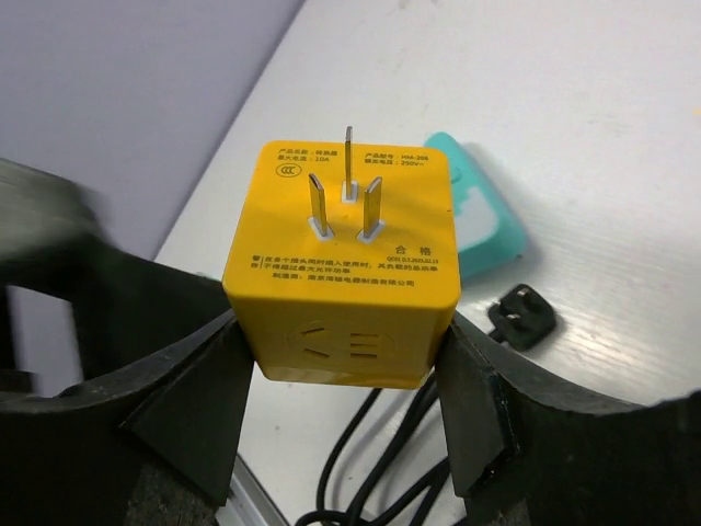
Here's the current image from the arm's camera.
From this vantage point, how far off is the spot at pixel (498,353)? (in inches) Approx. 3.9 inches.
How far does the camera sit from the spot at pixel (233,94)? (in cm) Approx. 68.2 centimeters.
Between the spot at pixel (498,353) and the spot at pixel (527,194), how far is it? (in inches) Approx. 10.2 inches.
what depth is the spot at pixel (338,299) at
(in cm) Approx. 10.4 centimeters.
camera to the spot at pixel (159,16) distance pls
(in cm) Approx. 58.1 centimeters.
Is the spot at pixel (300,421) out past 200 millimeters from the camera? Yep.
